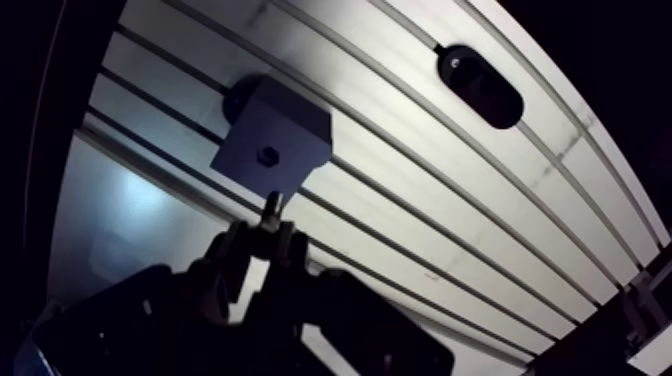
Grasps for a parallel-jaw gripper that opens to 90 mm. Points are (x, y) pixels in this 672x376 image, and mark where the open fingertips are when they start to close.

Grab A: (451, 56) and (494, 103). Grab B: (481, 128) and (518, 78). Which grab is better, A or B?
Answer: B

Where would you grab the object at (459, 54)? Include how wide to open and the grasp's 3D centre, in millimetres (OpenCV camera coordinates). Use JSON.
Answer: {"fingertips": [[459, 113], [503, 61]], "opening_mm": 69, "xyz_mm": [144, -107, 339]}

